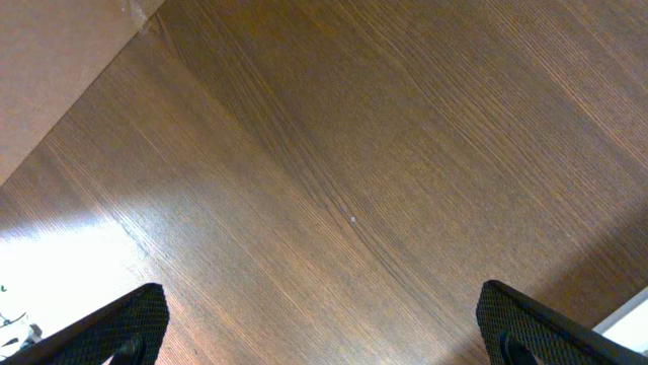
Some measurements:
**In this photo, does point column 441, row 214 lie less than 300 mm from the point the shot was taken from? Reply YES or NO.**
NO

**What is the distance between point column 465, row 349 and point column 124, row 188, measured point to point? In millimeters, please. Tell me briefly.**
The distance separating point column 465, row 349 and point column 124, row 188 is roughly 446 mm.

**Estimate depth: point column 292, row 151. In millimeters, please. Tell me briefly.**
The camera sees point column 292, row 151 at a depth of 380 mm.

**Determine whether point column 342, row 54 is positioned at a distance of less than 300 mm from the camera. Reply YES or NO.**
NO

